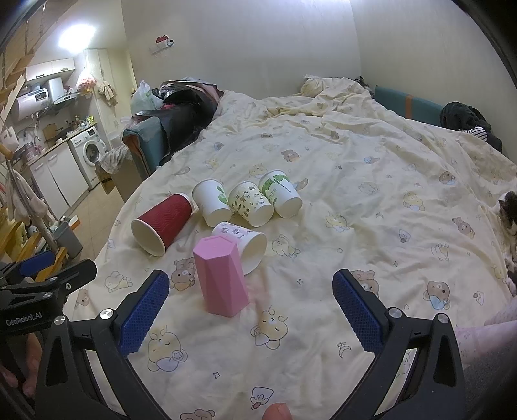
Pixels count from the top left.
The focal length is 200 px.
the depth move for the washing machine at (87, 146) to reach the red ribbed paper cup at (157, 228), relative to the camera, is closer
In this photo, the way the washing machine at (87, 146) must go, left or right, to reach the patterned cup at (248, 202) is right.
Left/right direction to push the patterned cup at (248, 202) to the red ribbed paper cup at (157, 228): left.
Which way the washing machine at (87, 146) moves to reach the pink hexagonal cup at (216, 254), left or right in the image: right.
